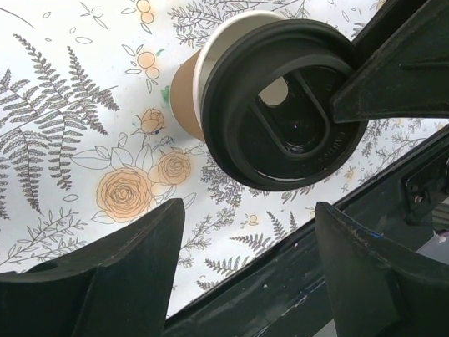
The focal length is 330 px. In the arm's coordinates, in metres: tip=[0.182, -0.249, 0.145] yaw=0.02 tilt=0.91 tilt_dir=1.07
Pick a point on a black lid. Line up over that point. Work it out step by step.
Black lid: at (285, 146)
Going straight down, the gripper lands at: (162, 175)
Gap right in the image ≈ 0.023 m
Gap up in the image ≈ 0.027 m
Image right, in the arm's axes = (cos(yaw), sin(yaw)) = (cos(0.02), sin(0.02)) = (1.000, 0.020)
Image up, in the arm's axes = (-sin(yaw), cos(yaw)) = (-0.020, 1.000)
Move = gap right × image right + gap up × image up = 0.023 × (1.000, 0.020) + 0.027 × (-0.020, 1.000) = (0.022, 0.027) m
New position = tip + move = (0.182, -0.249) + (0.022, 0.027) = (0.204, -0.222) m
Distance to move = √(0.022² + 0.027²) = 0.035 m
Already lined up (within 0.02 m)? 0.035 ≥ 0.02, so no
